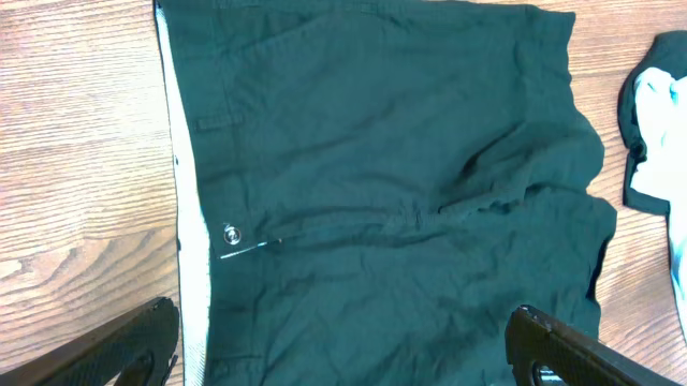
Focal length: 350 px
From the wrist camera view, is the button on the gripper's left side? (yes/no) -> yes
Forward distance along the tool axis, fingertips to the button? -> around 213 mm
